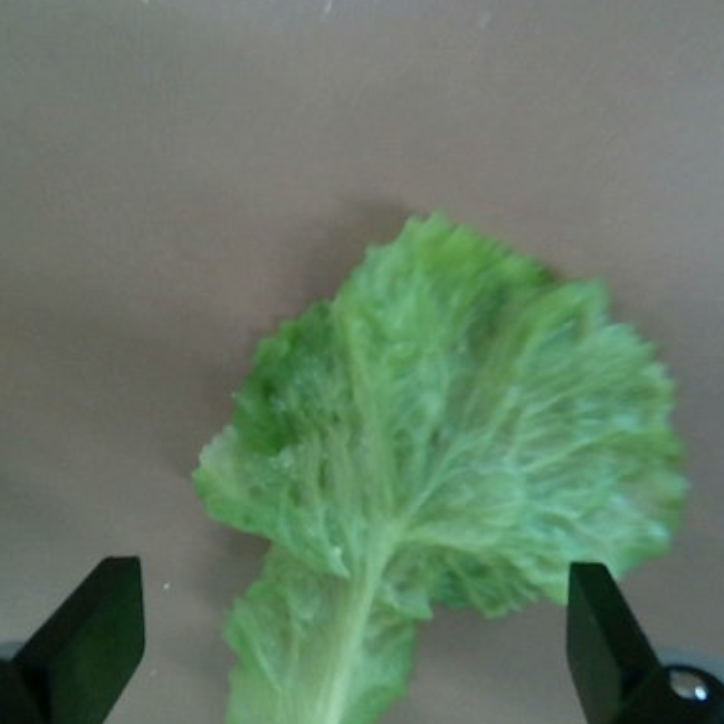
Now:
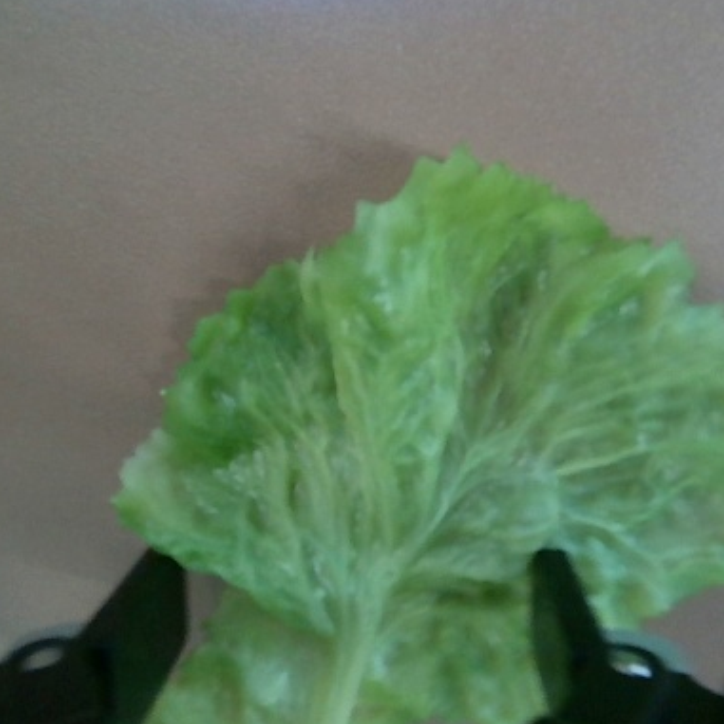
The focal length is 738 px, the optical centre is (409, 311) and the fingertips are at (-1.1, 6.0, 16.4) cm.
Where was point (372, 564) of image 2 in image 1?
[377, 530]
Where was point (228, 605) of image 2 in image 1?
[275, 552]
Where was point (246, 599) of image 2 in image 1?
[285, 550]
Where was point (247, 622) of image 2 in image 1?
[289, 564]
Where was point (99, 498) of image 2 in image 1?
[183, 472]
